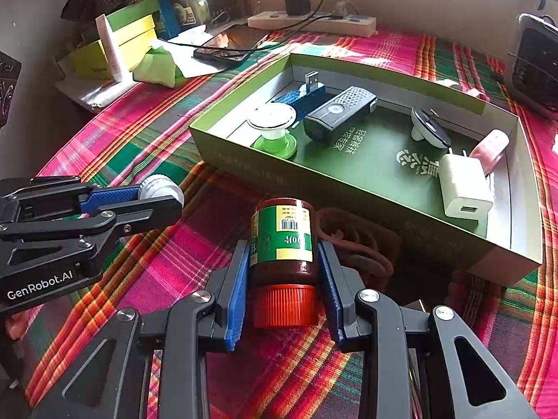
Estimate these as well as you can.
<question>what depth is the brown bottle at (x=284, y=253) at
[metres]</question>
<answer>That's 0.098 m.</answer>
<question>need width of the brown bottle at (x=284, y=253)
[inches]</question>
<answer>Looks like 1.1 in.</answer>
